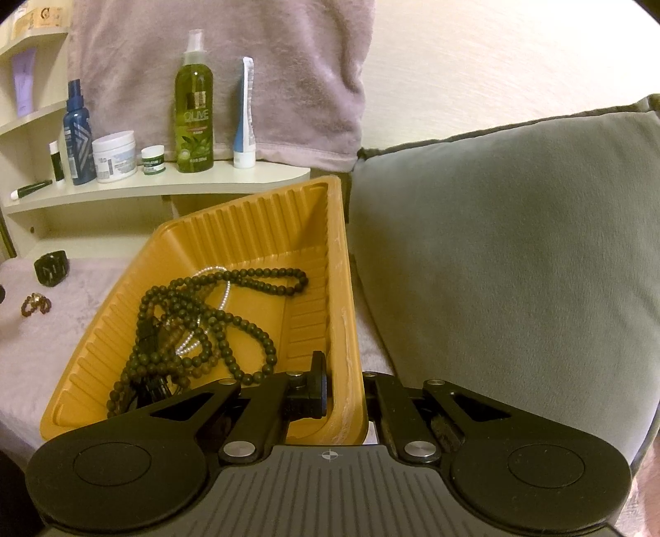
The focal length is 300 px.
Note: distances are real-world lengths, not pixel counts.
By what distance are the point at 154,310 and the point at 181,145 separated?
193 mm

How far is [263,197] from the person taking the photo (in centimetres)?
29.4

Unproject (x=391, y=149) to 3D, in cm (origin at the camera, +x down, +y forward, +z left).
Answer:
(-15.4, 32.7, -7.0)

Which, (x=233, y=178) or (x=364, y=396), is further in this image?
(x=233, y=178)

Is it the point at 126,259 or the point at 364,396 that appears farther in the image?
the point at 126,259

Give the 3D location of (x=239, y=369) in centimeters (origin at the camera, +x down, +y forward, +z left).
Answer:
(5.6, 19.2, 6.0)

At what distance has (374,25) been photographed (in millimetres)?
297

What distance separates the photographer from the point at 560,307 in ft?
0.463

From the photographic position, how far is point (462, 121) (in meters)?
0.389

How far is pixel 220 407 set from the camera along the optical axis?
0.069m

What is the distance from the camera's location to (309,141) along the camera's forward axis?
358 mm

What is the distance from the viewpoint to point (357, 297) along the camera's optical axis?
31.4 centimetres

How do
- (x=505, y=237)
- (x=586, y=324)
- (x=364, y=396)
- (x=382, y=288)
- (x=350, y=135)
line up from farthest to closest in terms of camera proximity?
(x=350, y=135) > (x=382, y=288) > (x=505, y=237) > (x=586, y=324) > (x=364, y=396)

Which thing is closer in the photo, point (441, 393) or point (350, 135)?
point (441, 393)

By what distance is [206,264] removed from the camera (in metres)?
0.324

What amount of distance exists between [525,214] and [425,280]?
87mm

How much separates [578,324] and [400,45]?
391 mm

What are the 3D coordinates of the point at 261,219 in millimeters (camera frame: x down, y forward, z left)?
(-65, 303, 69)

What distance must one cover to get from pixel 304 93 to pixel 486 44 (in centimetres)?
28.7

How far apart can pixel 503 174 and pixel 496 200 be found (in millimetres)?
20

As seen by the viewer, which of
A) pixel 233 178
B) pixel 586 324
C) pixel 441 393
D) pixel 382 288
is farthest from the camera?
pixel 233 178

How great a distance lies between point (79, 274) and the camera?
0.301m

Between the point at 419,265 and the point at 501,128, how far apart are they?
5.45 inches
